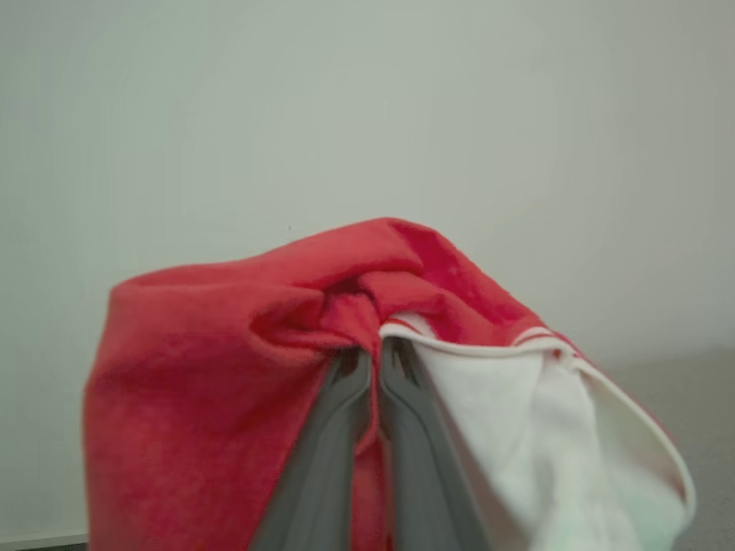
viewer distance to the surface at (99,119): 0.552m
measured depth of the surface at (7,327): 0.582m
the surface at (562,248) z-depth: 0.663m
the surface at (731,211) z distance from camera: 0.685m
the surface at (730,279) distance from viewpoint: 0.717m
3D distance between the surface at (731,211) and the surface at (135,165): 1.047m
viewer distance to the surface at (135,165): 0.568m
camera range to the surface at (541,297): 0.677m
